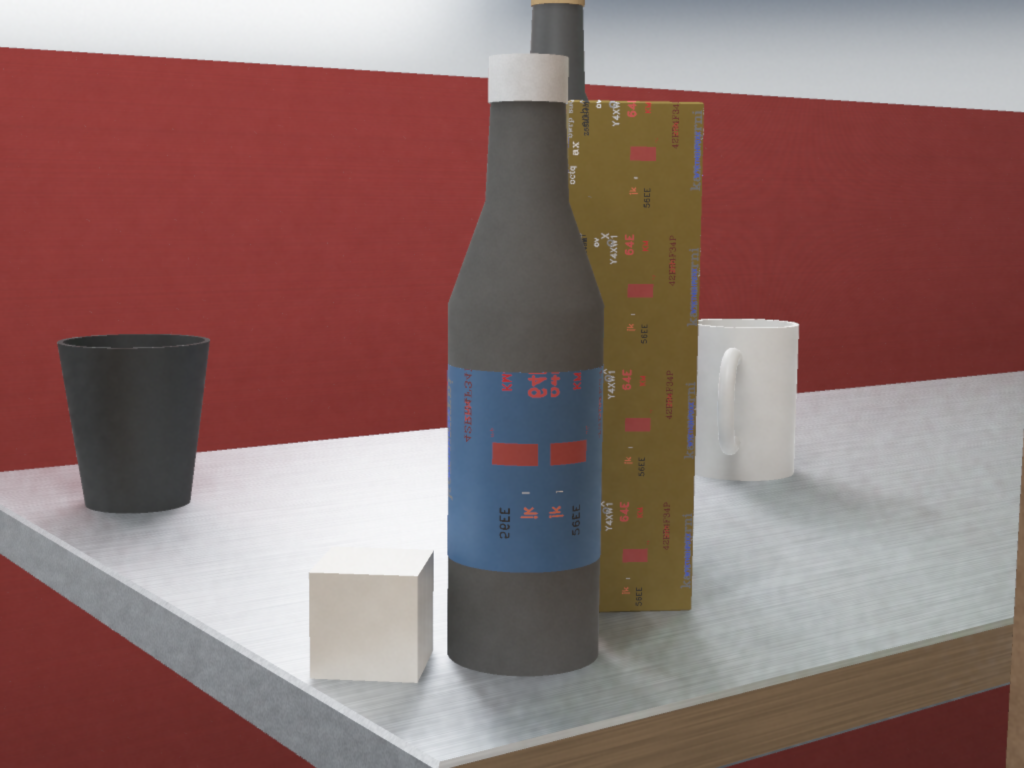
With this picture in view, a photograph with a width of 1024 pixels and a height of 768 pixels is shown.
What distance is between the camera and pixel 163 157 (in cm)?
123.2

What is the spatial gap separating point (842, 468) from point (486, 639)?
0.491 m

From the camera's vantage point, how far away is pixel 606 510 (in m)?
0.637

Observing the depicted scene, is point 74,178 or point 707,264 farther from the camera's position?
point 707,264

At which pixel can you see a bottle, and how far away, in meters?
[525,399], 0.544 meters

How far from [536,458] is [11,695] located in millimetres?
814

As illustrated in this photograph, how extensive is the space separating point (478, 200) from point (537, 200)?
2.877 feet

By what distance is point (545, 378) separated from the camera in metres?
0.544

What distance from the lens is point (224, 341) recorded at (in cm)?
128.2

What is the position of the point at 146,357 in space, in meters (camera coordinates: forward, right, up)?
(0.812, -0.200, 0.015)

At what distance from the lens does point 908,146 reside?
176.3 cm

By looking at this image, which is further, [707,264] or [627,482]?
[707,264]

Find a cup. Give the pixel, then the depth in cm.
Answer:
(135, 417), 81.9 cm

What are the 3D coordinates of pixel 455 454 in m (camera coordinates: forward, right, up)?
(0.562, -0.021, -0.027)

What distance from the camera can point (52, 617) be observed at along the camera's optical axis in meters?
1.220

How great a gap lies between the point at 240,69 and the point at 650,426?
75.0 cm

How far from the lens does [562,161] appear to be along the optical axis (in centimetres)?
55.4

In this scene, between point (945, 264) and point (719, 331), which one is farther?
point (945, 264)

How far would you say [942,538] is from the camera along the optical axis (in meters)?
0.789
